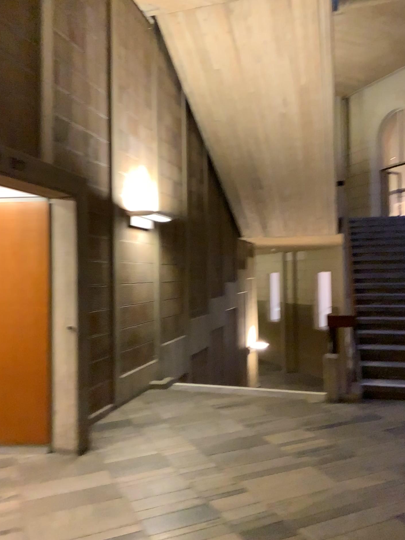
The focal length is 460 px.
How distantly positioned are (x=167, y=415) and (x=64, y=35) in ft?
12.5

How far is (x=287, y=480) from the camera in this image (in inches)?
124

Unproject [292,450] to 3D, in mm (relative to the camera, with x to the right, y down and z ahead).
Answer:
(719, 1445, 3698)

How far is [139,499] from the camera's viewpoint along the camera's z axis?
9.57 ft

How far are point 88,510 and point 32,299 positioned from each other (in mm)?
1670

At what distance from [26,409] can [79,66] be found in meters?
3.28

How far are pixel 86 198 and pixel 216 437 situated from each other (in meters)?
2.60

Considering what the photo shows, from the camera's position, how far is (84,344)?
464cm

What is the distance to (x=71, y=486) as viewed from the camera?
311cm

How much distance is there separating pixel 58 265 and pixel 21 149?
96 cm

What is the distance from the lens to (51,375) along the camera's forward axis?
3.69m

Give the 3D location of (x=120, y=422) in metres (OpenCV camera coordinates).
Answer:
(-0.80, 1.49, 4.50)

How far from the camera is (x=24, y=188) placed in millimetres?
3229

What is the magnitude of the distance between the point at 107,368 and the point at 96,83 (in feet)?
10.1

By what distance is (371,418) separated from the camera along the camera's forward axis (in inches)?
177

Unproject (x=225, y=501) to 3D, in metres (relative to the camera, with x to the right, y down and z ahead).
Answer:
(0.14, 1.44, 2.87)

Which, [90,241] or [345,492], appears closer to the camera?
[345,492]

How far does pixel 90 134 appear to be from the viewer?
4755mm

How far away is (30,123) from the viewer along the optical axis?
3742 mm
